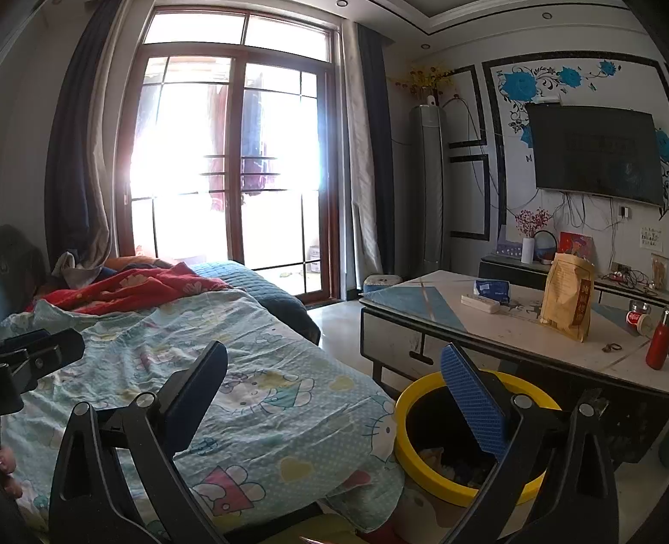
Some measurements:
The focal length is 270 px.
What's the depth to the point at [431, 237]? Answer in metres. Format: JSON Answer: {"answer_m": 2.299}
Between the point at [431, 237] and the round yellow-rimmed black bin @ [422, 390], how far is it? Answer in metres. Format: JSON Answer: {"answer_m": 2.132}
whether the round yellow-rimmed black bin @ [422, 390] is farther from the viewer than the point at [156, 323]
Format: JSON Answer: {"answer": false}
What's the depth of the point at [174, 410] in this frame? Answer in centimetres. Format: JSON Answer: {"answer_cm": 6.1}
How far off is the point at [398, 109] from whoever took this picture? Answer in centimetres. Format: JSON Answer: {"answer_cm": 218.5}
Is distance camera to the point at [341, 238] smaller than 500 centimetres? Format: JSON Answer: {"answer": true}
